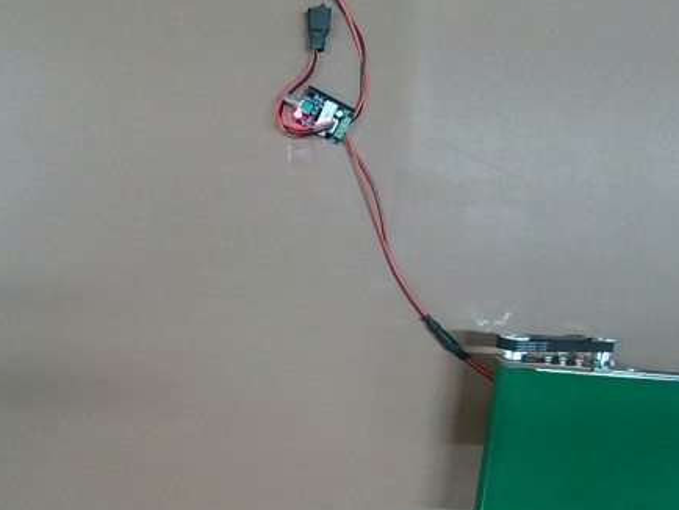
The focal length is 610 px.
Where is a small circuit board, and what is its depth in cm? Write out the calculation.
Pixel: (316, 108)
Edge pixels: (298, 101), (346, 127)
Span in the image = sqrt((346 - 298)^2 + (127 - 101)^2) = 55 px
Physical span: about 5.0 cm
Distance = focal length * physical span / span in the image = 610 * 5.0 / 55 = 55.5 cm
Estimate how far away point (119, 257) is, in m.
0.581
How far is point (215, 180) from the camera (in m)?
0.572
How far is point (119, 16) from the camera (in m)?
0.546
